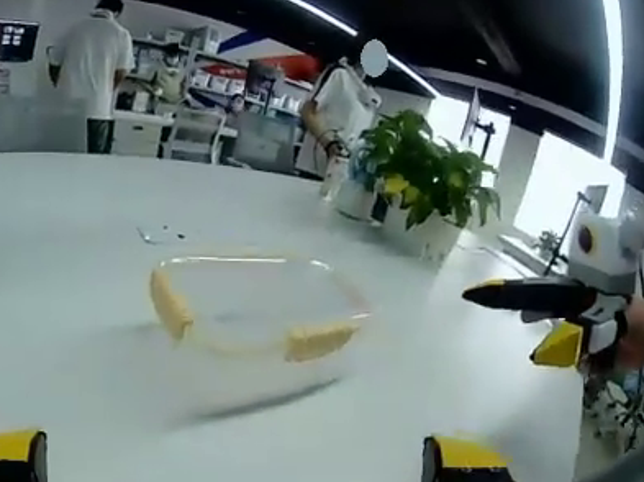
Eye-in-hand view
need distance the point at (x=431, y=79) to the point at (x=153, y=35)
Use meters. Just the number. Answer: 4.86
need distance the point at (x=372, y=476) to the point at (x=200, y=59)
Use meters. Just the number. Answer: 6.20
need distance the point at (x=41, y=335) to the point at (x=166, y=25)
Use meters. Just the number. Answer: 6.06
